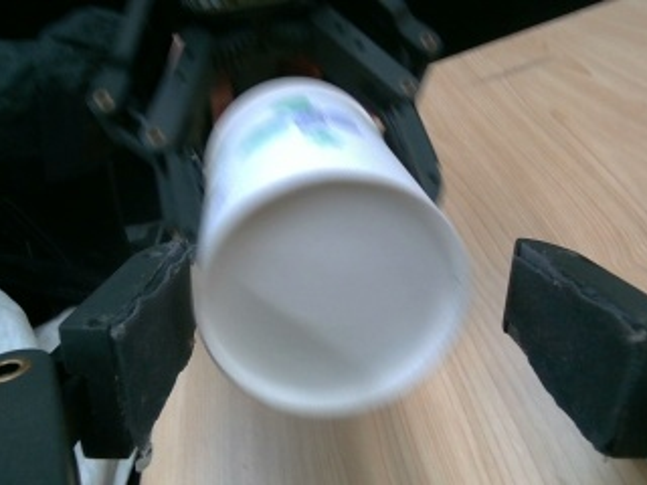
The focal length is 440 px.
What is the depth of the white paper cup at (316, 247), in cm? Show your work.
Physical size: about 5.4 cm
Endpoints: (200, 334), (410, 178)
Apparent size = sqrt((410 - 200)^2 + (334 - 178)^2) = 262 px
Distance = focal length * physical size / apparent size = 440 * 5.4 / 262 = 9.1 cm
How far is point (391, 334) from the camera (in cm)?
9.9
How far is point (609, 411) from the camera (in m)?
0.067
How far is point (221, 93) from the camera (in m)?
0.170
